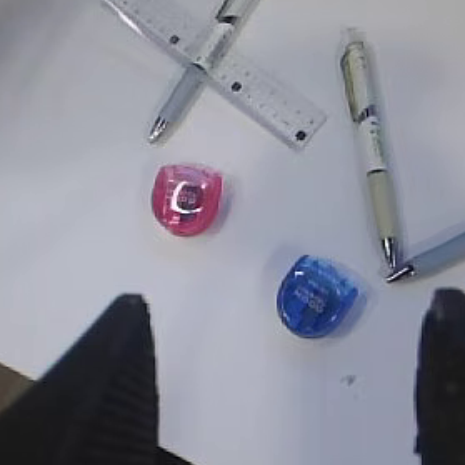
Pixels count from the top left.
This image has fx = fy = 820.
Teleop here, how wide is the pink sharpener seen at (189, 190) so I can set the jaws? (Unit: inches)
1.5 in

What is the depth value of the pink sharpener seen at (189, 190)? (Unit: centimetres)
46.3 cm

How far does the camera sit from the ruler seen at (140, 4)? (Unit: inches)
20.2 in

